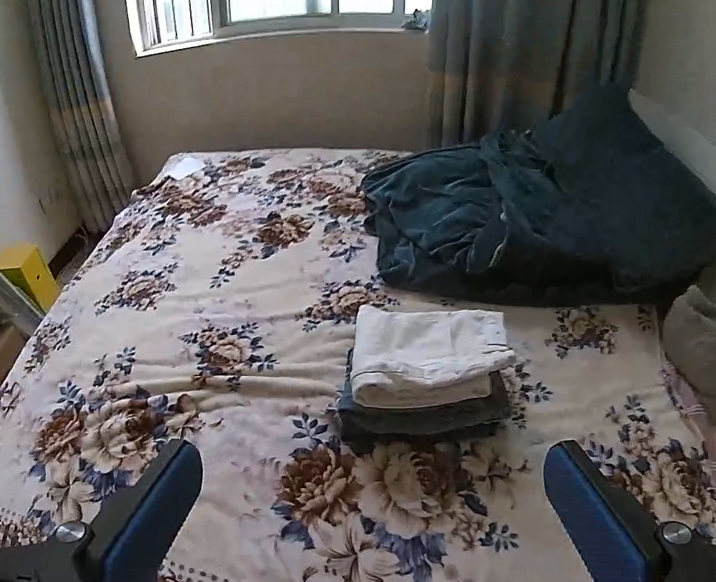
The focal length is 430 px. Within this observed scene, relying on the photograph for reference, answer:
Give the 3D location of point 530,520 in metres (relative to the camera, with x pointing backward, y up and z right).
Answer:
(-0.599, -0.388, 0.294)

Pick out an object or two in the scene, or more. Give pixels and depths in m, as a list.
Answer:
- flowered bedspread (202, 348): 0.892 m
- crumpled dark teal blanket (545, 216): 1.010 m

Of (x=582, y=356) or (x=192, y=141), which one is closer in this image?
(x=582, y=356)

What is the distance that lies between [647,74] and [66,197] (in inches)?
113.88

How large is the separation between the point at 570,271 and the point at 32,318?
197.6 centimetres

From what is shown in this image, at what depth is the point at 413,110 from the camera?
5.588ft

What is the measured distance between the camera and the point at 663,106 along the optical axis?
1.15 m

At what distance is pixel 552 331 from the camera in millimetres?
935

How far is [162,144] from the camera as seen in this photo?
1.91 m

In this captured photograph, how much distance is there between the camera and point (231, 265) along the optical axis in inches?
44.07

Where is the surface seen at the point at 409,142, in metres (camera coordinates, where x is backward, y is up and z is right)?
(-1.797, 0.664, 0.226)

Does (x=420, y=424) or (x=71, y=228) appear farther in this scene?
(x=71, y=228)

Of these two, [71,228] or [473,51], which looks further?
[71,228]

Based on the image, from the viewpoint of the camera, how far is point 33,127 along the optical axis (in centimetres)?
157.2

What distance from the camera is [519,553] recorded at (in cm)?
55.8

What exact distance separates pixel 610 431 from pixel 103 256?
1.49 m

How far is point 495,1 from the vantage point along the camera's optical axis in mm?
1294

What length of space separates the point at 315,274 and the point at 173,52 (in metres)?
1.40
